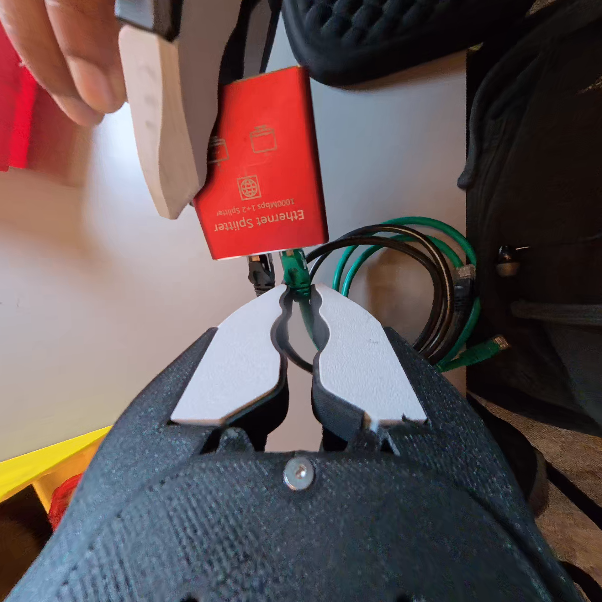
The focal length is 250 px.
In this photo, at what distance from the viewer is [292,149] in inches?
3.70

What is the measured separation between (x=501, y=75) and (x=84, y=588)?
0.966 ft

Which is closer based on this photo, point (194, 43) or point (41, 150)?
point (194, 43)

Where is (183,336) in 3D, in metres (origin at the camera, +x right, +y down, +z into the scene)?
(-0.113, 0.034, 0.243)

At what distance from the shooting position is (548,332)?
0.17 metres

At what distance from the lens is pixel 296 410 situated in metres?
0.24

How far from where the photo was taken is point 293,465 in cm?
5.2

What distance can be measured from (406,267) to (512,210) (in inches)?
2.98

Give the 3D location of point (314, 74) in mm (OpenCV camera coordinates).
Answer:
(11, -176, 197)

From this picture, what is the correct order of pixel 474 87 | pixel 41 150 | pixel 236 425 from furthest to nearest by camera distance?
pixel 41 150 > pixel 474 87 > pixel 236 425

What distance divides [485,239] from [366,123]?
5.06 inches

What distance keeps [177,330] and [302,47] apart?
25.3cm

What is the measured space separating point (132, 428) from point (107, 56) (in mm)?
104

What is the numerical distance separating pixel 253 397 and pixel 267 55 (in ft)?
0.51

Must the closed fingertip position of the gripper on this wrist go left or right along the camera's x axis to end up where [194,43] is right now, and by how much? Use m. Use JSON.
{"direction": "left", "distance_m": 0.029}

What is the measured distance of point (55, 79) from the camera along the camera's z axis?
0.08 meters

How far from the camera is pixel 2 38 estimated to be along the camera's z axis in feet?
0.60

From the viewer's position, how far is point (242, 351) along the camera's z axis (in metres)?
0.08

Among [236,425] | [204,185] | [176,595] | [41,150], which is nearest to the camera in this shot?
[176,595]

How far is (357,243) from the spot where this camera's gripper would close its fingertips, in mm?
65

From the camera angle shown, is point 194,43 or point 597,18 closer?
point 194,43

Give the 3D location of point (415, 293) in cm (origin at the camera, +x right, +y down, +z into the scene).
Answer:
(9.8, -0.7, 21.7)

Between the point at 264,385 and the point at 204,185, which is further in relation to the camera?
the point at 204,185

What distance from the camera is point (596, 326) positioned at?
0.15 m

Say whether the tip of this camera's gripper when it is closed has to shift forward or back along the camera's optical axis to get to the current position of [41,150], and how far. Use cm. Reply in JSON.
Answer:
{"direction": "forward", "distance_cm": 8.6}

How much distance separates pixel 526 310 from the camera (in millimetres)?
167

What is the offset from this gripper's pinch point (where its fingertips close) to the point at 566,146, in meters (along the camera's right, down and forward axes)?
(0.152, -0.079, 0.000)
